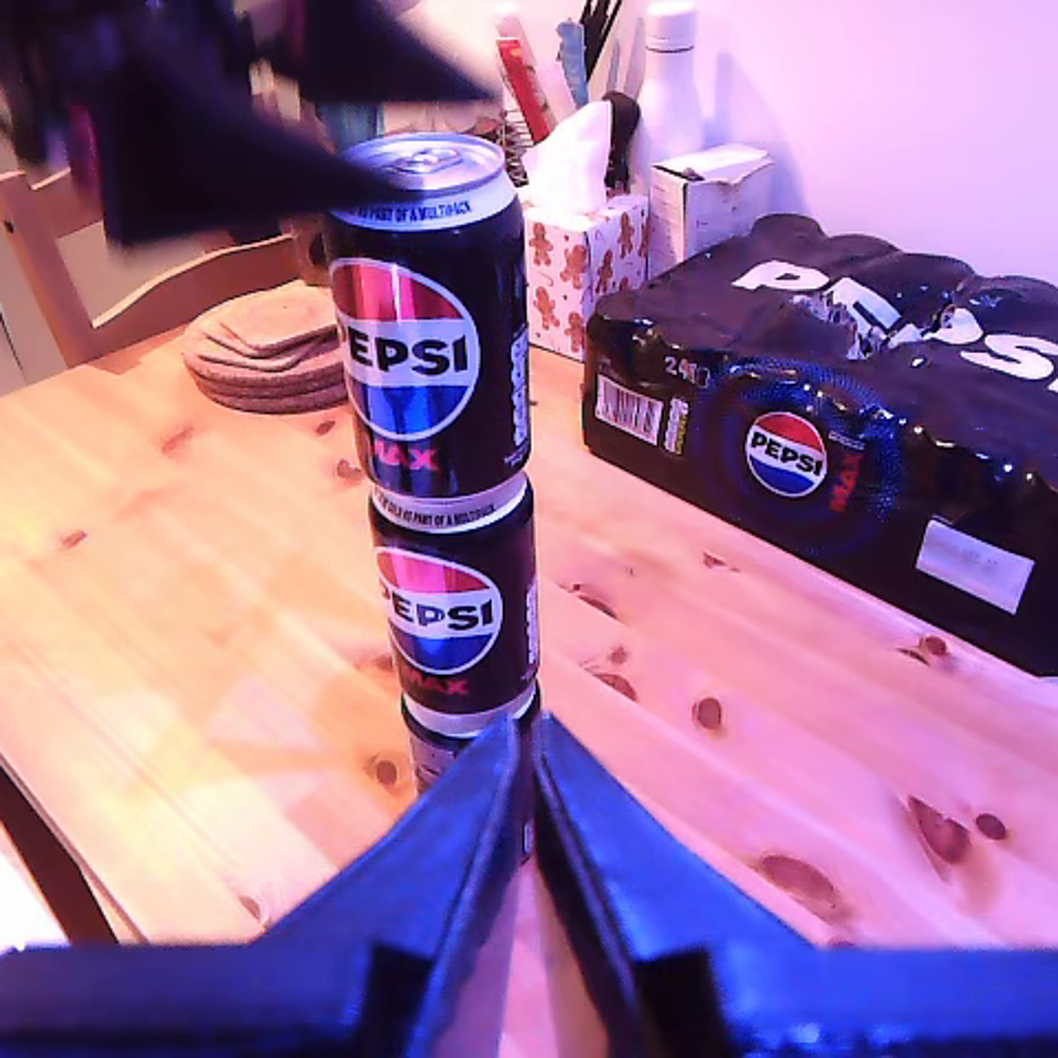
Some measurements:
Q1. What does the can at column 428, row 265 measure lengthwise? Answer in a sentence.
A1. I'd say 11.5 cm.

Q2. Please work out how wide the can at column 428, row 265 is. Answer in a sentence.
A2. My estimate is 5.9 cm.

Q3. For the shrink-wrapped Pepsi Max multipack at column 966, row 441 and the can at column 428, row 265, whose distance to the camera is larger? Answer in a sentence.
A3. The shrink-wrapped Pepsi Max multipack lies farther out.

